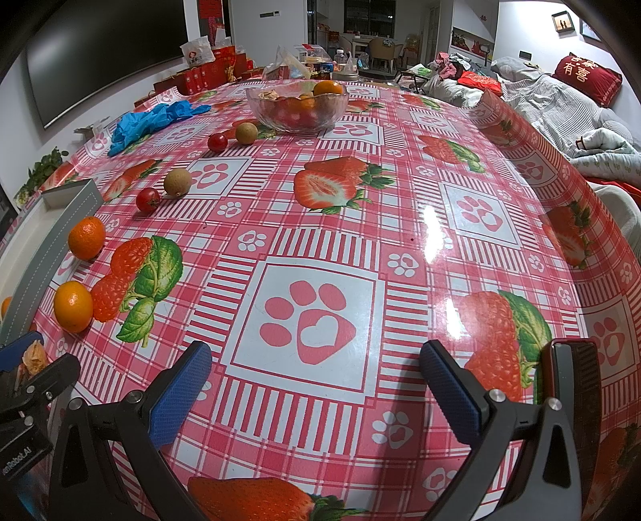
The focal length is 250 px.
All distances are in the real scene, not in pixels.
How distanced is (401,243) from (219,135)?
216 mm

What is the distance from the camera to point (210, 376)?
0.104 m

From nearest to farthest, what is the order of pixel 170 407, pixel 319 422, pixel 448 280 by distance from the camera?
pixel 170 407
pixel 319 422
pixel 448 280

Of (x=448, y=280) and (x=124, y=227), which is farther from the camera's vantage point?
(x=124, y=227)

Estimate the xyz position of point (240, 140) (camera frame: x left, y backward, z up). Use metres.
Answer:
(0.079, -0.232, 0.144)

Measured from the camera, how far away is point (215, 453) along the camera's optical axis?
82mm

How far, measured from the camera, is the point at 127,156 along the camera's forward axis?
27.1 centimetres

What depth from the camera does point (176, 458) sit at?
0.255ft

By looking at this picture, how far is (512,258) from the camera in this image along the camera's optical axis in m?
0.144

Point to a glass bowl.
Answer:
[257,108]

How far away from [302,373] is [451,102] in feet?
7.140

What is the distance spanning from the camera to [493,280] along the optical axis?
133 millimetres

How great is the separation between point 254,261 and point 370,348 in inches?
3.24

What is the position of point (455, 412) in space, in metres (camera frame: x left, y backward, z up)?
(-0.051, -0.068, -0.050)

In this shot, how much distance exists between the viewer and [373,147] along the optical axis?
9.09 inches

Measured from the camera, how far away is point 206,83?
1502 millimetres

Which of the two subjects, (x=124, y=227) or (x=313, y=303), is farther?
(x=124, y=227)

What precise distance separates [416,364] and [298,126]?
0.259m
